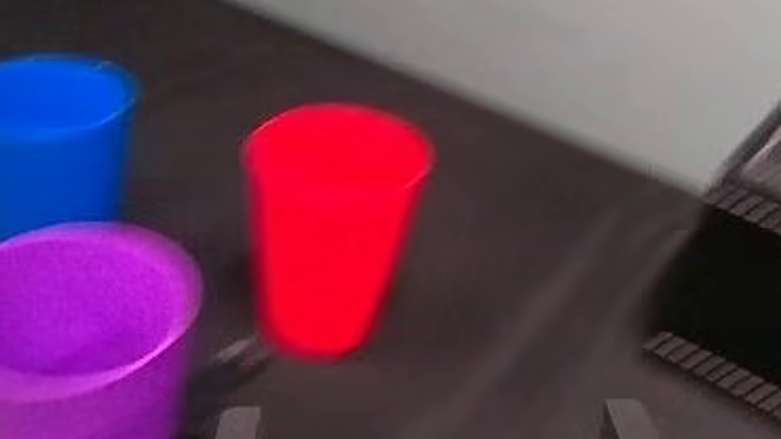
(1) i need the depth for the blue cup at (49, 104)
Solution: 0.339 metres
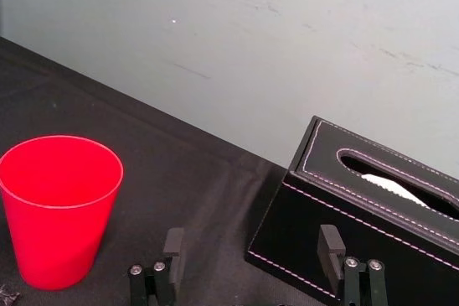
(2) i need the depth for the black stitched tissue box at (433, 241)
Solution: 0.210 metres
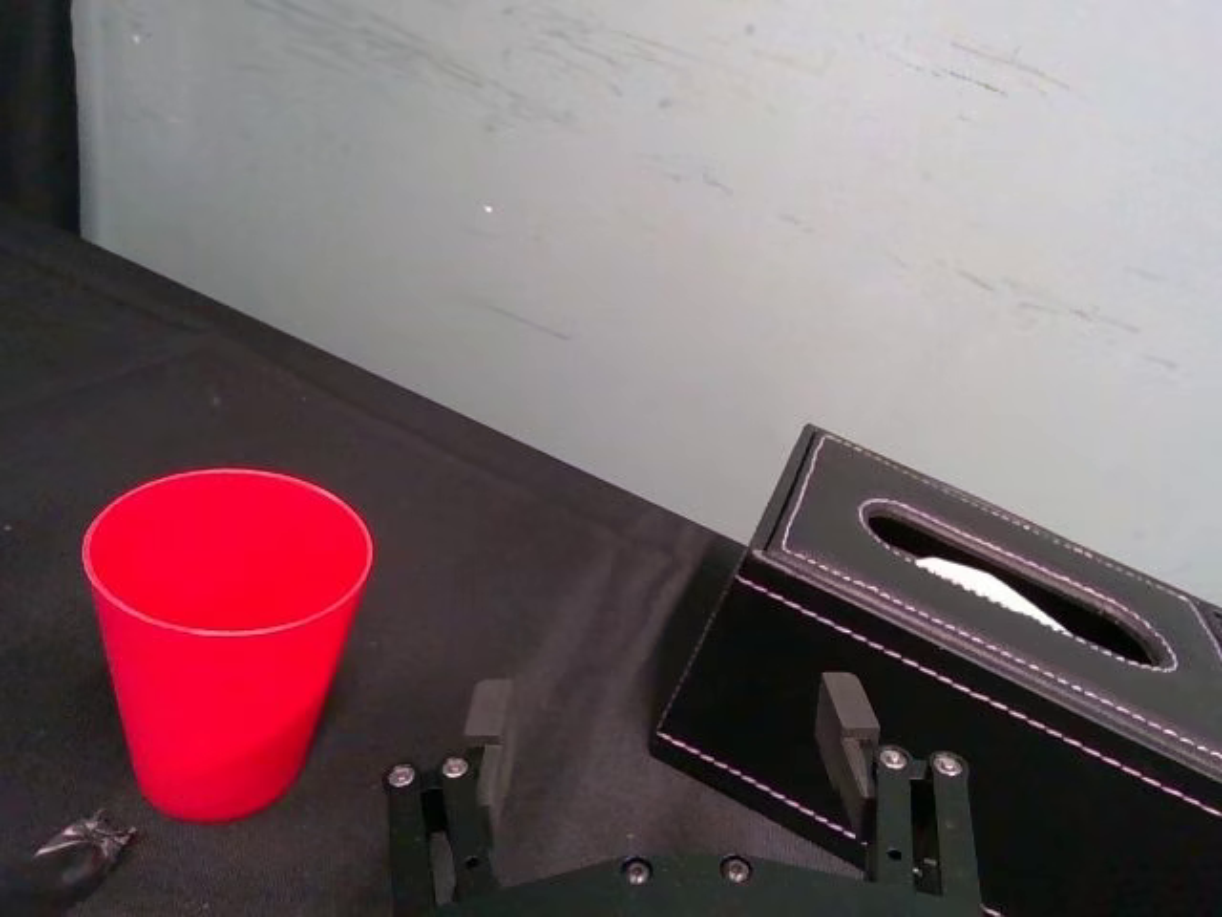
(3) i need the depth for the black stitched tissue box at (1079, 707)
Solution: 0.211 metres
